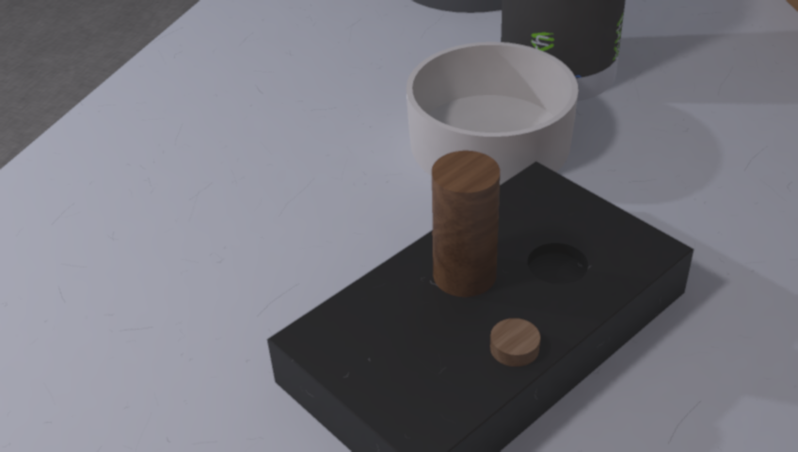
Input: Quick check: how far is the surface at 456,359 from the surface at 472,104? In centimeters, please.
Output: 20.3 cm.
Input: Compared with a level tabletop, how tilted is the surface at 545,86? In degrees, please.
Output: 88°.
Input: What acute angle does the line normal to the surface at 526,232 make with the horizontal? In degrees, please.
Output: 90°.
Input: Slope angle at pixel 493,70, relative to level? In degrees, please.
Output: 88°.
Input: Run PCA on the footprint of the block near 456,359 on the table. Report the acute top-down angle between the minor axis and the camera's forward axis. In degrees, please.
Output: 43°.
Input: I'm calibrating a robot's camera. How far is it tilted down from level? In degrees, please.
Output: 41°.
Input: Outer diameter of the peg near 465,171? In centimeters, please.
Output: 2.6 cm.
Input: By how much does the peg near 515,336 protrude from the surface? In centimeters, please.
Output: 0.6 cm.
